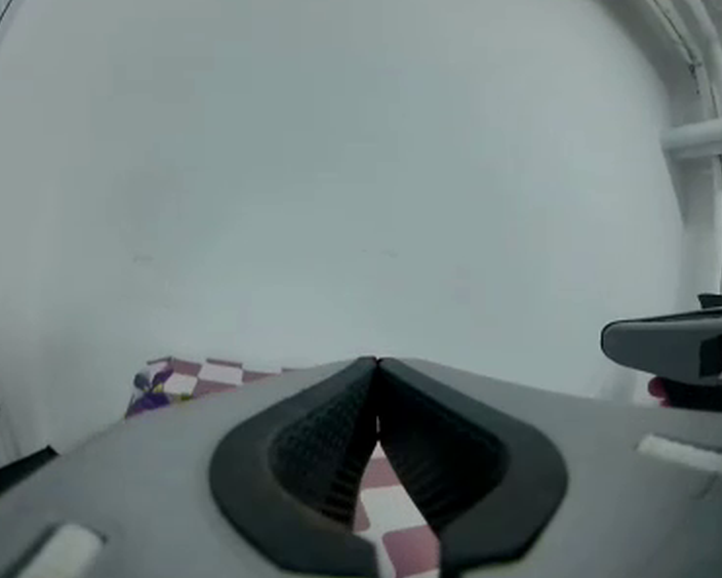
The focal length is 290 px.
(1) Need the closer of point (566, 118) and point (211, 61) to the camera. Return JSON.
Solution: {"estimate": "point (211, 61)"}
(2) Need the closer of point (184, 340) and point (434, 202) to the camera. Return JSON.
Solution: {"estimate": "point (184, 340)"}
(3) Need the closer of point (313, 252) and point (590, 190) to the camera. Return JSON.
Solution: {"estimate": "point (313, 252)"}
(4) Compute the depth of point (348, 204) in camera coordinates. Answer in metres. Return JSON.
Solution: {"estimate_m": 0.677}
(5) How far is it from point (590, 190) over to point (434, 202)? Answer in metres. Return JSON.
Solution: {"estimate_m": 0.742}
